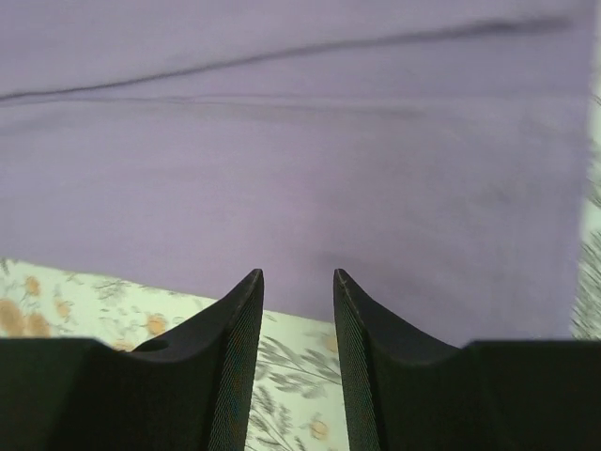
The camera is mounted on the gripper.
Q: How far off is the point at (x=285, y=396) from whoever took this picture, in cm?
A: The depth is 23.4 cm.
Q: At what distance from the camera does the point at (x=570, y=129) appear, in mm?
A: Looks like 150 mm.
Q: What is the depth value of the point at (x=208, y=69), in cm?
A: The depth is 20.9 cm.
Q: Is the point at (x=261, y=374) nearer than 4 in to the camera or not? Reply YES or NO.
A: NO
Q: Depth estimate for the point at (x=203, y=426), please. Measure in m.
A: I'd estimate 0.064 m.
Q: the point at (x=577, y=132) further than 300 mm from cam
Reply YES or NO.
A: NO
